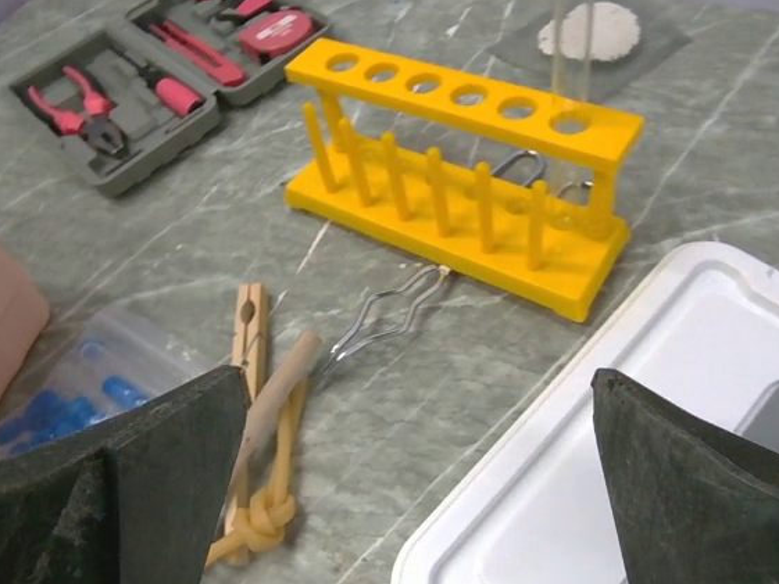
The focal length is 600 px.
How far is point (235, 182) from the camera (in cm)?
47.6
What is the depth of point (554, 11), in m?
0.529
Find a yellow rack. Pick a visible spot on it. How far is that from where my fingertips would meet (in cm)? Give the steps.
Where the fingertips would meet: pixel (415, 381), depth ≈ 14.9 cm
Yellow rack: pixel (536, 244), depth ≈ 34.8 cm
Forward = object depth - fingertip depth = 34.8 - 14.9 = 19.9 cm
Right of the fingertips ≈ 6.2 cm
Down from the fingertips ≈ -5.3 cm
Distance = √(forward² + right² + down²) = √(19.9² + 6.2² + (-5.3)²) = 21.5 cm
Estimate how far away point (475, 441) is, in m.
0.340
